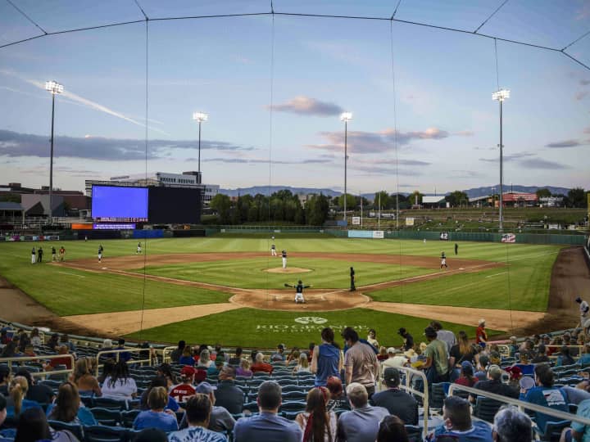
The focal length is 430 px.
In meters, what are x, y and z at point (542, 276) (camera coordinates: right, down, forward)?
(16.80, 3.75, 29.07)

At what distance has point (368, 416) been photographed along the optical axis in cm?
403

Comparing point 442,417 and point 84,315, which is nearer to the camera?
point 442,417

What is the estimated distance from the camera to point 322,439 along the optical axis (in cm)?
372

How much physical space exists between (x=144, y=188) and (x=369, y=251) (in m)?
24.9

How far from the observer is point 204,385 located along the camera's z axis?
568cm

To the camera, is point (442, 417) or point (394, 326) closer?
point (442, 417)

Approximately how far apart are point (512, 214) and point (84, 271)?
38500 millimetres

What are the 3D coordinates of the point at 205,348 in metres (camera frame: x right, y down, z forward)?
(-2.16, 3.07, 10.40)

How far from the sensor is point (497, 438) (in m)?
3.40

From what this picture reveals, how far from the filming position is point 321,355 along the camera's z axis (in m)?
7.28

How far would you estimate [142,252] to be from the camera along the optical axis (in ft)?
152

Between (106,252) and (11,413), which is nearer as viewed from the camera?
(11,413)

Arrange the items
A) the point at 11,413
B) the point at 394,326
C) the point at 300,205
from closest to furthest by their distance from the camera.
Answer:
the point at 11,413 < the point at 394,326 < the point at 300,205

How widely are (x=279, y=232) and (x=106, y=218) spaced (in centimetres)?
3143

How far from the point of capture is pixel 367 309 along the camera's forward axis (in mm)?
20613

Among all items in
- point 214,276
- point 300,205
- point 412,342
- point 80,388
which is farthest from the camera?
point 300,205

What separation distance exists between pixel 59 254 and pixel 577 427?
4581cm

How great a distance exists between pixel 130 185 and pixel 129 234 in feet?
62.1

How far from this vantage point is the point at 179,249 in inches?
2018

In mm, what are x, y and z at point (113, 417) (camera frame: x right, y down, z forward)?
(-2197, 2387, 5236)

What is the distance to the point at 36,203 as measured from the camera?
213 ft

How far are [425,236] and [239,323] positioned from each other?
4538cm
